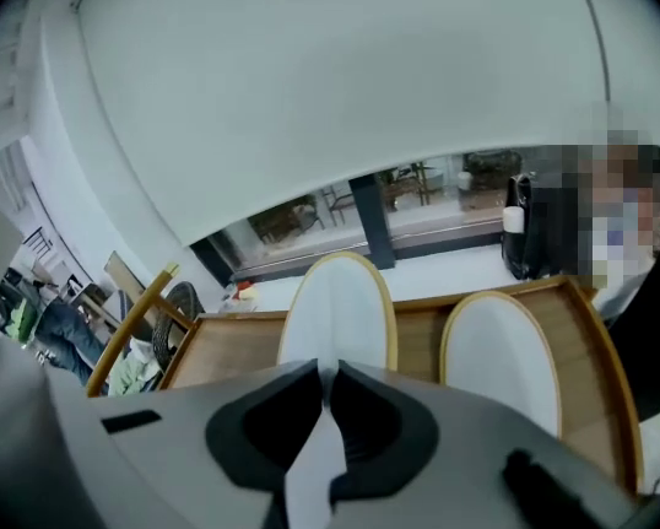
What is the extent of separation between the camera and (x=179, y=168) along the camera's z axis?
53.0 centimetres

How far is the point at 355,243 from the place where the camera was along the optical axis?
0.822 meters

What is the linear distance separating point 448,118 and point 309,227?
742mm

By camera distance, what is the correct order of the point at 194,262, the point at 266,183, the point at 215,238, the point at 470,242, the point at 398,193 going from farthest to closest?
the point at 215,238
the point at 194,262
the point at 398,193
the point at 470,242
the point at 266,183

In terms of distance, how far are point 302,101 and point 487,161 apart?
0.755 metres

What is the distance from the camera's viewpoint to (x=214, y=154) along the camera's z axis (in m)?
0.483

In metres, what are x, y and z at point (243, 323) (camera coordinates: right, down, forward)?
(-0.158, 0.107, 0.310)

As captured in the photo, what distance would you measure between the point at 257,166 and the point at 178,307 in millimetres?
731

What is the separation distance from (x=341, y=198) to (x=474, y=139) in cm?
54.5

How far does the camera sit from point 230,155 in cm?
48.1

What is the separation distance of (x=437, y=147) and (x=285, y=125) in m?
0.383

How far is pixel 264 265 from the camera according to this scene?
1004mm

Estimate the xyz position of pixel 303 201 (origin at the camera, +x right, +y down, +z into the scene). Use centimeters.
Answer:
(-12.4, -29.7, 84.9)

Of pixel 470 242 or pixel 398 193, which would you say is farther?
pixel 398 193

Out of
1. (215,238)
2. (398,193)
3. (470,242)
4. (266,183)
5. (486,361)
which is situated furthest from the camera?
(215,238)

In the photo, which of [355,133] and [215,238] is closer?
[355,133]

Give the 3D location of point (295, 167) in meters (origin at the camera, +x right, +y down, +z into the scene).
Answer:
(-0.097, -0.271, 0.479)

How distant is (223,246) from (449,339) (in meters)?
1.183

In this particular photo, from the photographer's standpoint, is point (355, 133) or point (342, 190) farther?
point (342, 190)

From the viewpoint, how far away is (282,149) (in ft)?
1.478

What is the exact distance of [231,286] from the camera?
1016 millimetres

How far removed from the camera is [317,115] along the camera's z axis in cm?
38.3

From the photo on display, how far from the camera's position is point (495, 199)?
626 millimetres
